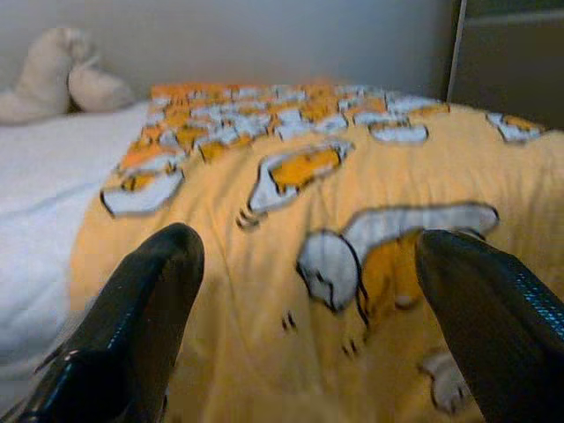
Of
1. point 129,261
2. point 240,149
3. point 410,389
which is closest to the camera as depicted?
point 129,261

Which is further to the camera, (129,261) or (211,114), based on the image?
(211,114)

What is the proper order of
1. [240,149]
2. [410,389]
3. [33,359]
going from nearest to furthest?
[33,359] → [410,389] → [240,149]

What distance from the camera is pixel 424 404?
531 mm

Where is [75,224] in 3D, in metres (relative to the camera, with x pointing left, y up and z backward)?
(0.300, -0.022, -0.520)

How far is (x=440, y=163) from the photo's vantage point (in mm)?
588

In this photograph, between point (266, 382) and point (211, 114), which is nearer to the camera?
point (266, 382)

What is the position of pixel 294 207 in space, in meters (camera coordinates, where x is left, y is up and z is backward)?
(-0.017, 0.002, -0.479)

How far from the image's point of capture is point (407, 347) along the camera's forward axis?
1.584 feet

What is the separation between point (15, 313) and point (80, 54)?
117.8 cm

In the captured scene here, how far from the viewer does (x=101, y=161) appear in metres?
0.764

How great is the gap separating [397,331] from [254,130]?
1.806 ft

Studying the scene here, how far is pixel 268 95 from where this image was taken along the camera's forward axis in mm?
1314

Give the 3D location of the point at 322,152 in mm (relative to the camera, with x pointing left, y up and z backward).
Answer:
(-72, 102, -648)

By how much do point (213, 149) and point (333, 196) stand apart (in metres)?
0.316

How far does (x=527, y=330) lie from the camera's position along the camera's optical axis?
63mm

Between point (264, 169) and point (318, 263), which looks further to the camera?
point (264, 169)

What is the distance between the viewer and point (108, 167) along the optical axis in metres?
0.717

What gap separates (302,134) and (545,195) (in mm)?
448

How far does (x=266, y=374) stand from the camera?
0.442 metres

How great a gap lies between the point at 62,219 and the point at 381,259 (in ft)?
1.524

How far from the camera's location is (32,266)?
441 mm

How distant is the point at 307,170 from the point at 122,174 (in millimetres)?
329
